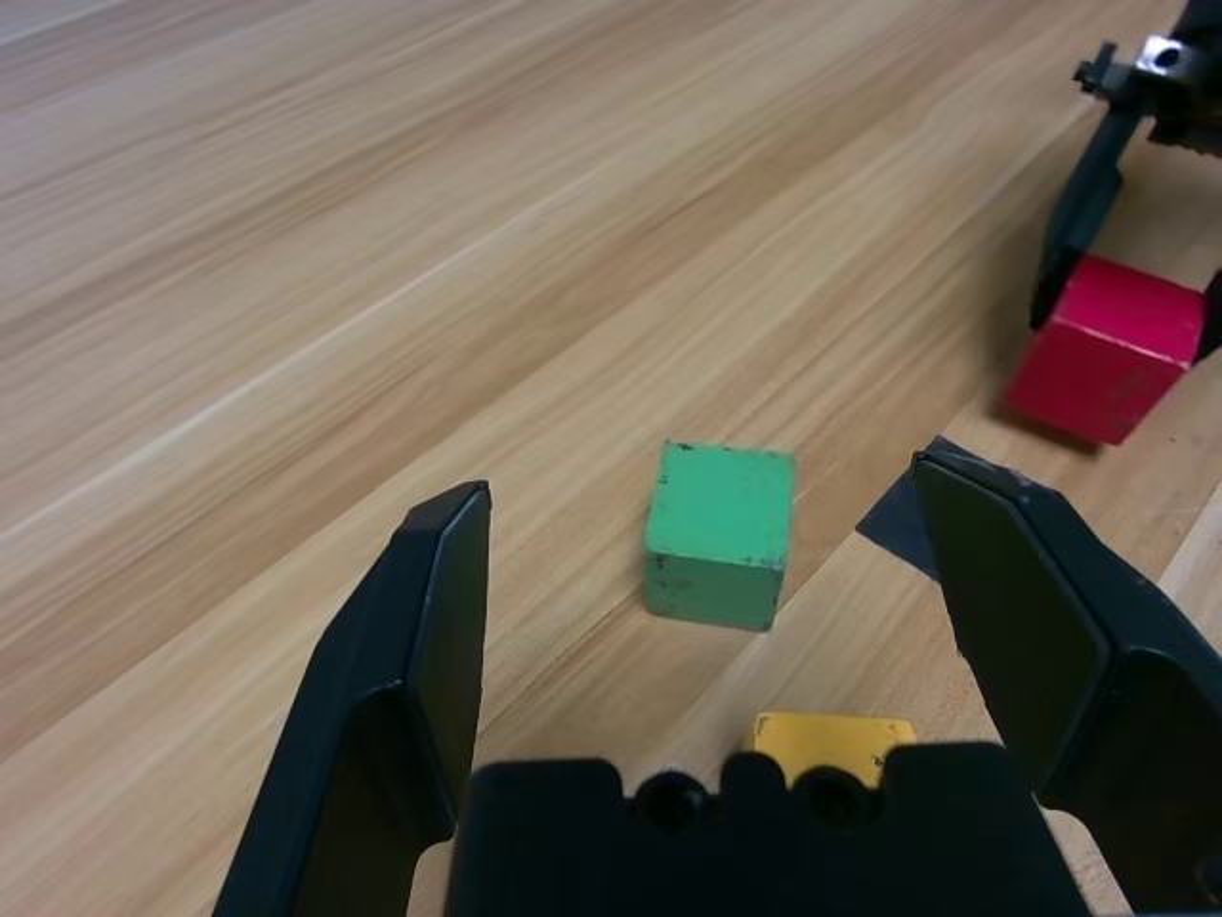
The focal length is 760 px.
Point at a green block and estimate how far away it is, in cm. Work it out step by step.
Location: (720, 533)
Edge pixels: (707, 623), (726, 448)
Apparent size = √((726 − 707)² + (623 − 448)²) = 176 px
Actual size ≈ 5.4 cm
Distance from the camera = focal length × actual size ÷ apparent size = 760 × 5.4 ÷ 176 = 23.3 cm
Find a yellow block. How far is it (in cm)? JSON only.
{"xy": [831, 734], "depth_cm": 18.3}
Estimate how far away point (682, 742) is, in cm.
21.6
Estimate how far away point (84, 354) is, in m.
0.318
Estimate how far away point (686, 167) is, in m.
0.383
